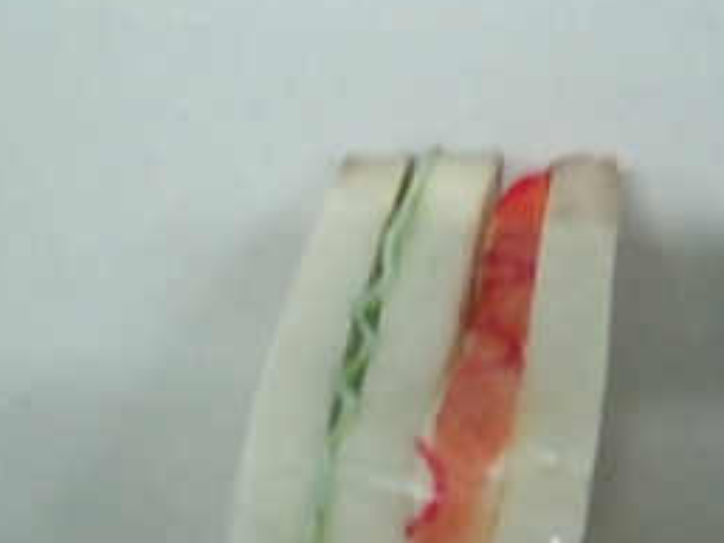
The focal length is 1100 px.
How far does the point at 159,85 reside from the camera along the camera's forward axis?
0.645 feet

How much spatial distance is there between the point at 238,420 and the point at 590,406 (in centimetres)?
7.9

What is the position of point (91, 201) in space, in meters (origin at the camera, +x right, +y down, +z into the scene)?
(-0.048, -0.012, 0.203)

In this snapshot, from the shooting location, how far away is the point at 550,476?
143 millimetres

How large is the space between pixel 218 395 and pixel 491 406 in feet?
0.232

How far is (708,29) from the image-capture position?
176mm

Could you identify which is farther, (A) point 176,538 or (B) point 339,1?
(A) point 176,538

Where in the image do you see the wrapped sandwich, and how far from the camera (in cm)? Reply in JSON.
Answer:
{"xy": [435, 488], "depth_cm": 14.4}

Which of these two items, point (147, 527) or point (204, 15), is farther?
point (147, 527)

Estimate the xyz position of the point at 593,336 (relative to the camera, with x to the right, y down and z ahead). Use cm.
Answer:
(3.4, 1.0, 15.7)

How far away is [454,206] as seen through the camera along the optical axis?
17.7 cm

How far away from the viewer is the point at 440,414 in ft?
0.494

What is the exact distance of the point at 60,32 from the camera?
198mm

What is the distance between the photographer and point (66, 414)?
0.212 meters

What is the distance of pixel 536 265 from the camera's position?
16.7 centimetres

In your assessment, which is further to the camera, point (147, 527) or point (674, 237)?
point (147, 527)

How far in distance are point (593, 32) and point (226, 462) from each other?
0.336ft

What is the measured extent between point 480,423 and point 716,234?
0.061 m
